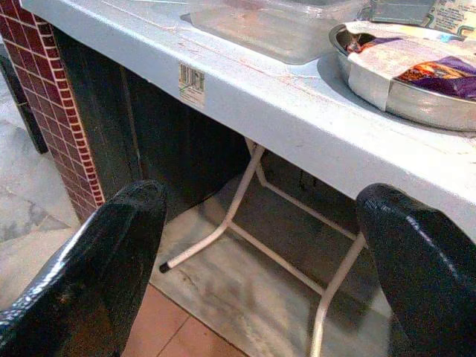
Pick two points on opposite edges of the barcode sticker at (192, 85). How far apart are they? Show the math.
Real span: about 3.4 cm
Edge pixels: (192, 68), (192, 103)
Apparent span = 103 - 68 = 35 px
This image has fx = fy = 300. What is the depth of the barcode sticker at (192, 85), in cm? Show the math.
Distance from the camera = focal length * real span / apparent span = 300 * 3.4 / 35 = 29.1 cm
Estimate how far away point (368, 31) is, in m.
0.296
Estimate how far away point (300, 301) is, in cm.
91.0
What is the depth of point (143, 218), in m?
0.075
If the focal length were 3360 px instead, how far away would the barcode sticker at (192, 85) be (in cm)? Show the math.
Distance from the camera = focal length * real span / apparent span = 3360 * 3.4 / 35 = 326.4 cm
